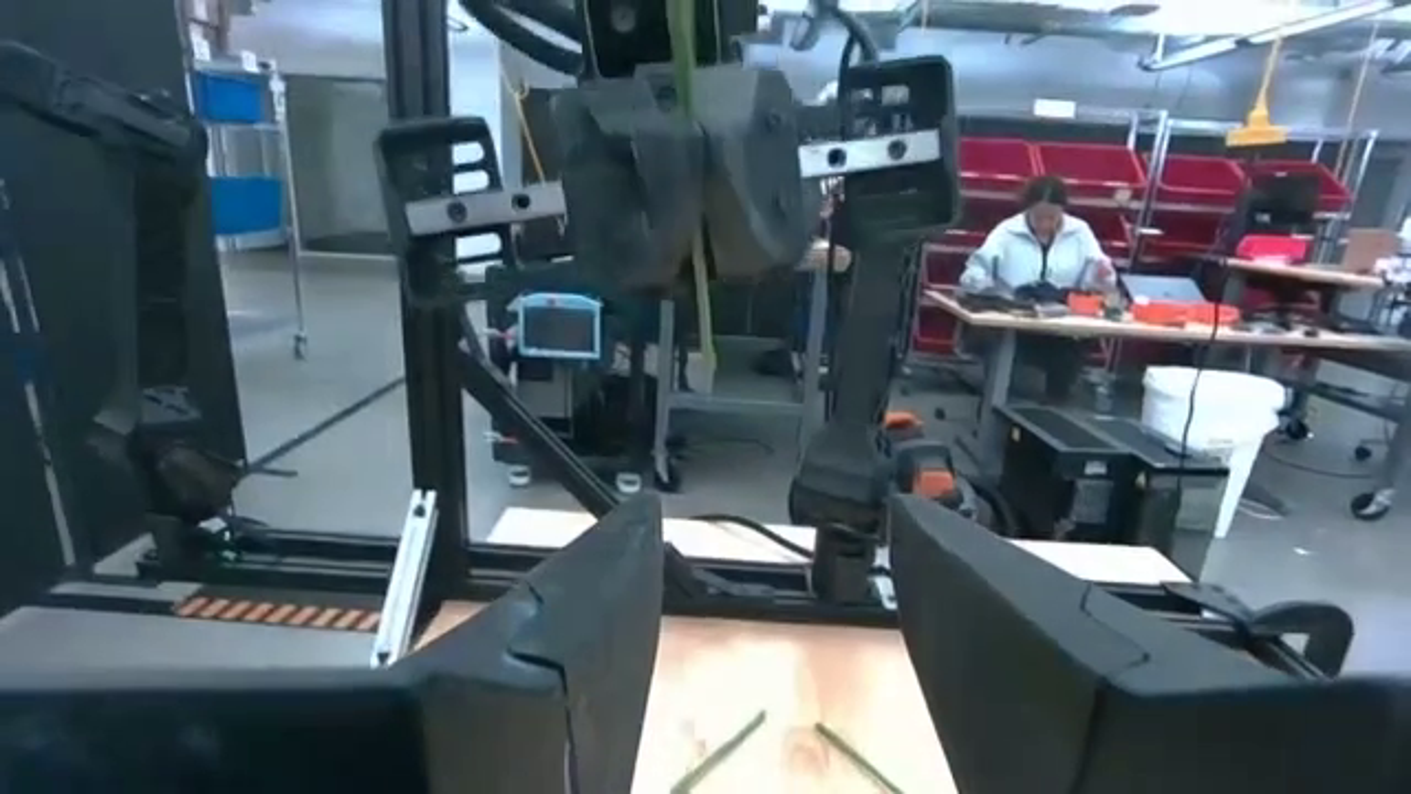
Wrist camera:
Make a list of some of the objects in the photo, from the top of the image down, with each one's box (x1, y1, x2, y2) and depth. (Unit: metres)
- blue plastic bin: [194, 73, 265, 124], 3.364 m
- red plastic bin: [1036, 141, 1146, 203], 3.791 m
- red plastic bin: [1155, 154, 1248, 210], 3.789 m
- red plastic bin: [1243, 161, 1351, 212], 3.688 m
- blue plastic bin: [212, 176, 284, 236], 3.473 m
- red plastic bin: [1078, 210, 1131, 258], 3.814 m
- red plastic bin: [1142, 212, 1226, 260], 3.794 m
- white bucket: [1142, 366, 1285, 538], 2.527 m

